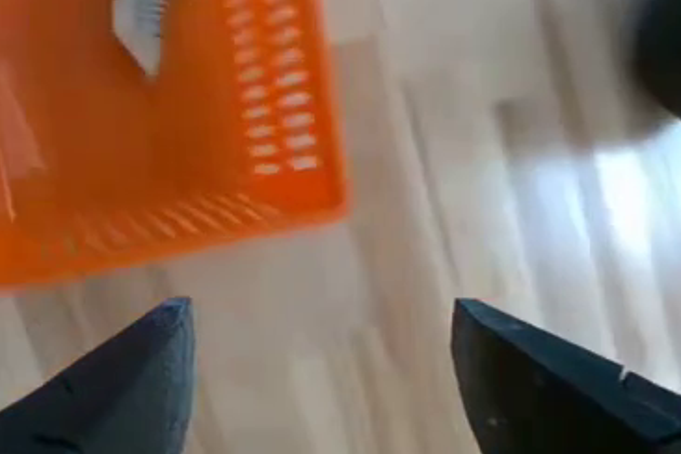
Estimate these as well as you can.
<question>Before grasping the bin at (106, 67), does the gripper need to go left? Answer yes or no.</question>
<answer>yes</answer>
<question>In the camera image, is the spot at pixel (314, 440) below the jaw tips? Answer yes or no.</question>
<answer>yes</answer>
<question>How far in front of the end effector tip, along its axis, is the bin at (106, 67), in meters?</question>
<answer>0.121 m</answer>
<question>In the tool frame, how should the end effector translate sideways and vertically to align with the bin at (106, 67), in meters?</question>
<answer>left 0.068 m and up 0.031 m</answer>
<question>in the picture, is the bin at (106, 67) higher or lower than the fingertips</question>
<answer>higher</answer>
